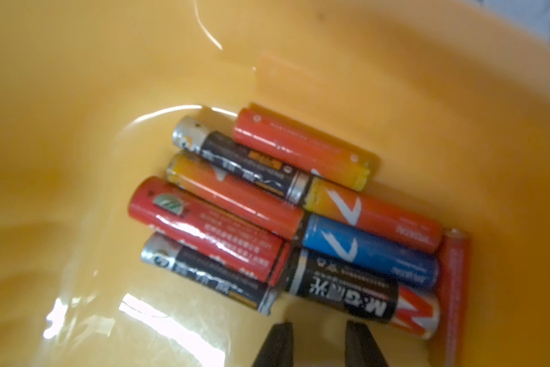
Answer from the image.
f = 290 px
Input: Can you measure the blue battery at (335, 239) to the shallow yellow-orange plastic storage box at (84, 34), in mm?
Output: 83 mm
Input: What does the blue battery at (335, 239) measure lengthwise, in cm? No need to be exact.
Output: 4 cm
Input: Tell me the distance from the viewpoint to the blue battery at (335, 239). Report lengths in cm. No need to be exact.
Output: 9 cm
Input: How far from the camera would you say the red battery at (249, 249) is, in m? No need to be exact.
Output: 0.09 m
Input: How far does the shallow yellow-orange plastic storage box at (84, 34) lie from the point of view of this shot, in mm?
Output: 72 mm
